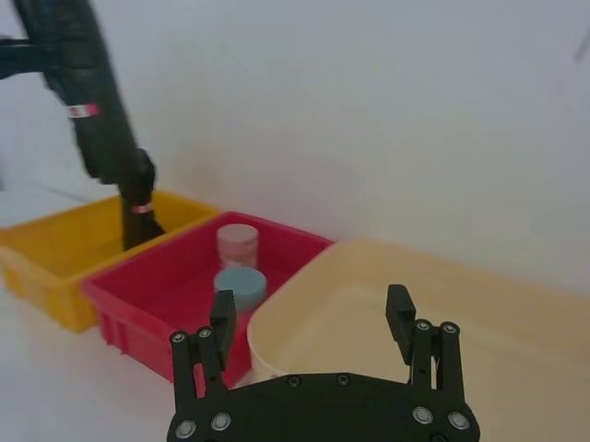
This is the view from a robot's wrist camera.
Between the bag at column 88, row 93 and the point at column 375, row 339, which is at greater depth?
The point at column 375, row 339.

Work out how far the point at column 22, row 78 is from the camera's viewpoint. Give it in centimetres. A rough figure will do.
67 centimeters.

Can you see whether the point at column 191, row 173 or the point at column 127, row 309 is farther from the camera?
The point at column 191, row 173.

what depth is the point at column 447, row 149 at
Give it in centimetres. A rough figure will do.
38 centimeters.

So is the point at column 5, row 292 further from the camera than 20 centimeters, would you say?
Yes.

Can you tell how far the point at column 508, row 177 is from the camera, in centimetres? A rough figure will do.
36 centimeters.

